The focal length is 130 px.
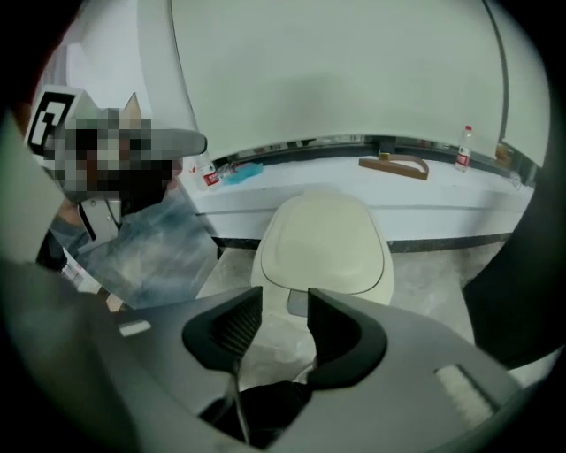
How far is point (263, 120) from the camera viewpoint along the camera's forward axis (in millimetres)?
479

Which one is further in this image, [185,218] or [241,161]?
[241,161]

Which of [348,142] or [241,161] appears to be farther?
[241,161]

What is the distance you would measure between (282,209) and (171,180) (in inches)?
8.71

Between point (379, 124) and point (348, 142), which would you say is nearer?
point (379, 124)

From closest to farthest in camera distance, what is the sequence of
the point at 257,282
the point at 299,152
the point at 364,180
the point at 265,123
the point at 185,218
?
the point at 257,282, the point at 364,180, the point at 265,123, the point at 185,218, the point at 299,152

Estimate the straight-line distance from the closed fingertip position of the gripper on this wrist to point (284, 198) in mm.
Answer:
398

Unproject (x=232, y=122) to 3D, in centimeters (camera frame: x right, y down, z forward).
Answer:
(-23.8, -46.4, 49.7)

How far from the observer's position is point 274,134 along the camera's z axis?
0.511 metres

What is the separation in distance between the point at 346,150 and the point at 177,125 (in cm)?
82.4

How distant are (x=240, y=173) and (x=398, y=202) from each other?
2.206 feet

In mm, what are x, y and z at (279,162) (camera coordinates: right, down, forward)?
(-25, -336, 681)

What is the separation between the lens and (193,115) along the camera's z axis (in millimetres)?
496

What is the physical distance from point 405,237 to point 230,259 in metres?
0.902

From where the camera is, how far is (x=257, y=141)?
542 millimetres

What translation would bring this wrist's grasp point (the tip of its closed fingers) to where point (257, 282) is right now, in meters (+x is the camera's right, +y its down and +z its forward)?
(-0.031, 0.030, 0.074)

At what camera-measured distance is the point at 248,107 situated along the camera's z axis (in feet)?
1.468

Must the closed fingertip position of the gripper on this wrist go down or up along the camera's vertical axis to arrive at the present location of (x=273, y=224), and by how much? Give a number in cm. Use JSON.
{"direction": "up", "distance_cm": 5.4}

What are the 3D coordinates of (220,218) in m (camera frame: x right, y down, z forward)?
(-0.319, -0.028, 0.629)

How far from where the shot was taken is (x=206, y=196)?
1.813ft

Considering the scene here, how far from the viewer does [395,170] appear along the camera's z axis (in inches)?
14.70

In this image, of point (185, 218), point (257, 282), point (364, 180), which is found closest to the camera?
point (257, 282)

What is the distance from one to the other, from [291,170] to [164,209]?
57.4 centimetres

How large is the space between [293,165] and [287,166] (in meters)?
0.026

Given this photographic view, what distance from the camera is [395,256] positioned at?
0.536 meters

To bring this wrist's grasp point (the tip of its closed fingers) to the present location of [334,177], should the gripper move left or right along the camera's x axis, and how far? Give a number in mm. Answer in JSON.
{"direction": "right", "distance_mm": 177}

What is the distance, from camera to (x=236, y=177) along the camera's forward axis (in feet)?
1.919
